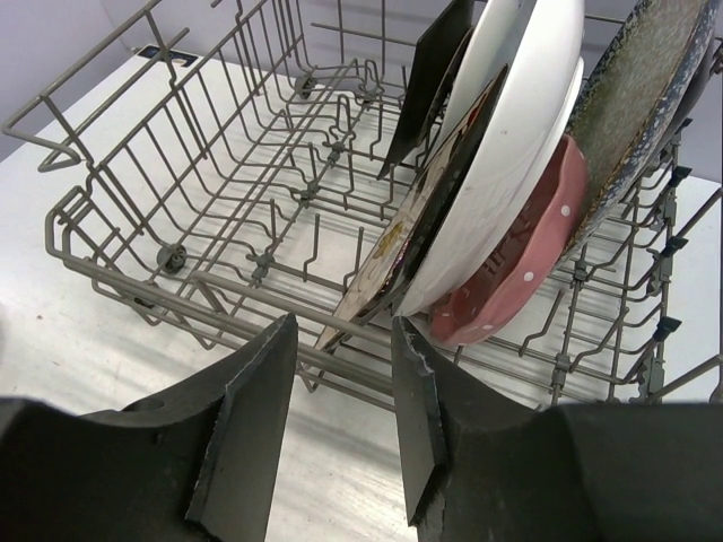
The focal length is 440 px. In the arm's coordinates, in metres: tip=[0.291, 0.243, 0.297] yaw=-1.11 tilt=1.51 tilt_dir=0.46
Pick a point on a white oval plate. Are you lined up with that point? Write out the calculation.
White oval plate: at (498, 185)
Spot straight below the gripper: (374, 488)
Error right in the image ≈ 0.067 m
Error up in the image ≈ 0.075 m
Image right, in the arm's axes = (cos(yaw), sin(yaw)) = (cos(-1.11), sin(-1.11)) = (0.445, -0.896)
Image up, in the arm's axes = (-sin(yaw), cos(yaw)) = (0.896, 0.445)
Move = error right × image right + error up × image up = 0.067 × (0.445, -0.896) + 0.075 × (0.896, 0.445) = (0.097, -0.027) m
Goal = tip + move = (0.291, 0.243) + (0.097, -0.027) = (0.388, 0.216) m
Distance to move = √(0.097² + (-0.027)²) = 0.101 m
Lined up (within 0.02 m)? 0.101 ≥ 0.02, so no
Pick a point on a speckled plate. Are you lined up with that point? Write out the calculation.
Speckled plate: at (624, 89)
Spot straight below the gripper: (374, 488)
Error right in the image ≈ 0.217 m
Error up in the image ≈ 0.263 m
Image right, in the arm's axes = (cos(yaw), sin(yaw)) = (cos(-1.11), sin(-1.11)) = (0.445, -0.896)
Image up, in the arm's axes = (-sin(yaw), cos(yaw)) = (0.896, 0.445)
Move = error right × image right + error up × image up = 0.217 × (0.445, -0.896) + 0.263 × (0.896, 0.445) = (0.332, -0.077) m
Goal = tip + move = (0.291, 0.243) + (0.332, -0.077) = (0.623, 0.166) m
Distance to move = √(0.332² + (-0.077)²) = 0.341 m
Lined up (within 0.02 m)? 0.341 ≥ 0.02, so no
